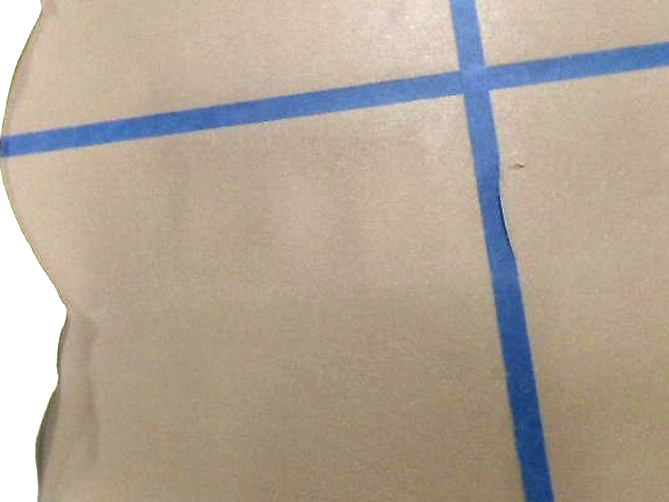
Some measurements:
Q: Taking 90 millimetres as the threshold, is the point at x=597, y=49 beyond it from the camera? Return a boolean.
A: true
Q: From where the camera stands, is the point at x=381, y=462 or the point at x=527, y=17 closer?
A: the point at x=381, y=462
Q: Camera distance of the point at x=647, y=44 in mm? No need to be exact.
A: 222 millimetres
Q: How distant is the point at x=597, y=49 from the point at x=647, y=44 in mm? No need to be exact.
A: 19 millimetres
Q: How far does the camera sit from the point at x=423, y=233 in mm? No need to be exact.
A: 214 millimetres
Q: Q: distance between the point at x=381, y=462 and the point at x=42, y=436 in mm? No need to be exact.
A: 128 millimetres
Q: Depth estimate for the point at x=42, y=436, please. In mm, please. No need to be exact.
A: 211 millimetres
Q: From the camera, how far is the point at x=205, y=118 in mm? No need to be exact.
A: 234 millimetres
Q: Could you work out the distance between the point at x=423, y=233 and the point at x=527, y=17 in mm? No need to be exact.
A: 99 millimetres
